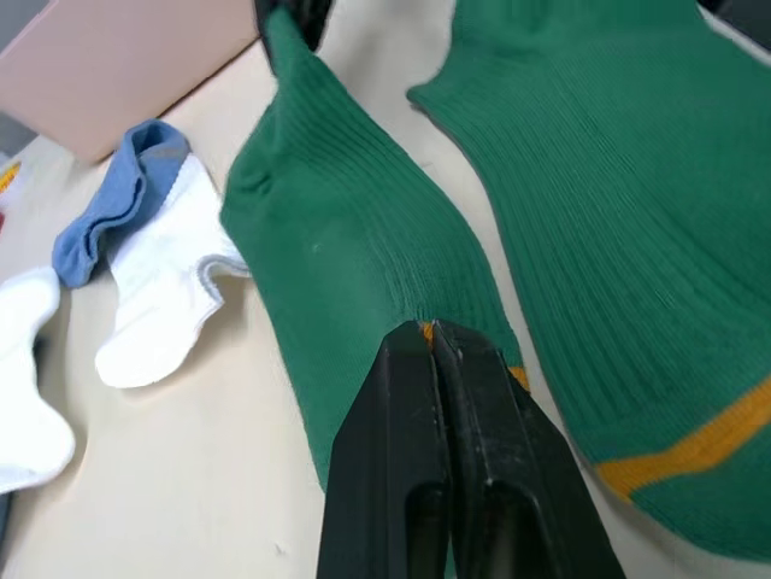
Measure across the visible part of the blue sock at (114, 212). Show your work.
True size ≈ 12.9 cm
Opposite edges: (67, 285), (171, 126)
Size in pixels = sqrt((171 - 67)^2 + (285 - 126)^2) = 190 px
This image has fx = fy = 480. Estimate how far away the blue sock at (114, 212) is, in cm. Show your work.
Depth = focal length * true size / size in pixels = 480 * 12.9 / 190 = 32.6 cm
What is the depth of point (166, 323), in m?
0.20
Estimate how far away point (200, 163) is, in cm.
29.4
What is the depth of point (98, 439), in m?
0.20
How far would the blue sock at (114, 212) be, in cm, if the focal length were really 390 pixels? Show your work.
Depth = focal length * true size / size in pixels = 390 * 12.9 / 190 = 26.5 cm
